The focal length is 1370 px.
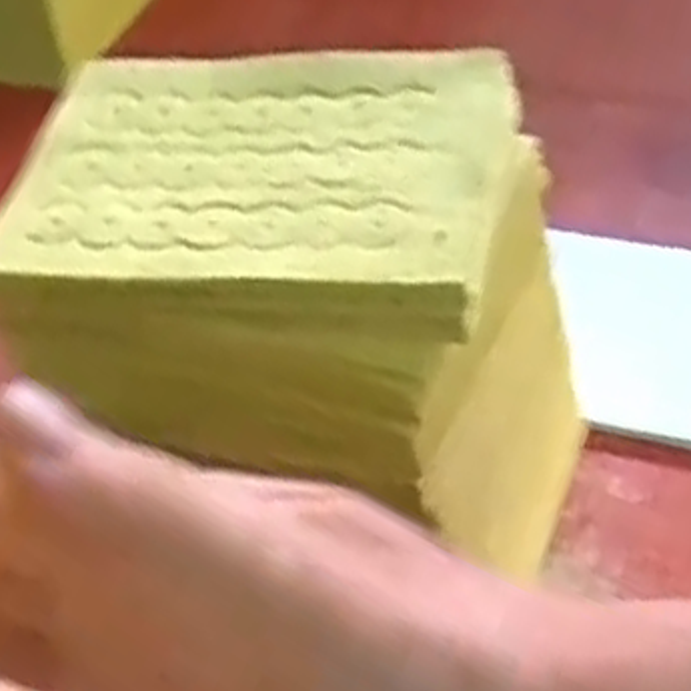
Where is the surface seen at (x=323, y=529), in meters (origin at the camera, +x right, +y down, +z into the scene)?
(-0.004, 0.031, 0.240)

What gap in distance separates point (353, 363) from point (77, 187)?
11.7 cm

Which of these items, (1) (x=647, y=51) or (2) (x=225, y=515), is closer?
(2) (x=225, y=515)

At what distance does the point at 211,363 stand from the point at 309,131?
0.287 feet

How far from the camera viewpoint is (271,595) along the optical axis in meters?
0.231

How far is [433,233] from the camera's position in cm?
41.6

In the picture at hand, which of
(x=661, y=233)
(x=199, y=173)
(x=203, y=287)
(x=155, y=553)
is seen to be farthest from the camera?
(x=661, y=233)

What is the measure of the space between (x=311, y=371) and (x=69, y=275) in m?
0.081

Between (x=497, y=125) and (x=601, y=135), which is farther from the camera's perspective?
(x=601, y=135)

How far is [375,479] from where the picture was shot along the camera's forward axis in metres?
0.429

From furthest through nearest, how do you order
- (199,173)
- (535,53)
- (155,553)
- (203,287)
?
(535,53)
(199,173)
(203,287)
(155,553)

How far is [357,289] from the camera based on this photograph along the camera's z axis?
40.4 cm

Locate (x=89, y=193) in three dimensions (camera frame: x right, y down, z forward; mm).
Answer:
(-85, -51, 452)

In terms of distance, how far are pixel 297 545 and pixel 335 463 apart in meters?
0.199

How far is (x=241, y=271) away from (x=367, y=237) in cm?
4.0

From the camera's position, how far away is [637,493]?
1.767 feet

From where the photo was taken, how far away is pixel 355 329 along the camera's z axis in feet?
1.336

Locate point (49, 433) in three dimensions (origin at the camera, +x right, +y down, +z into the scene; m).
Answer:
(-0.049, 0.014, 0.232)

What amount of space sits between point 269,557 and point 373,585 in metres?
0.018

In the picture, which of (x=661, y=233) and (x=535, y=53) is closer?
(x=661, y=233)

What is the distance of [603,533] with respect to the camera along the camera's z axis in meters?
0.529

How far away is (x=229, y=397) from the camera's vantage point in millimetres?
437

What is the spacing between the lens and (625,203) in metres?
0.638
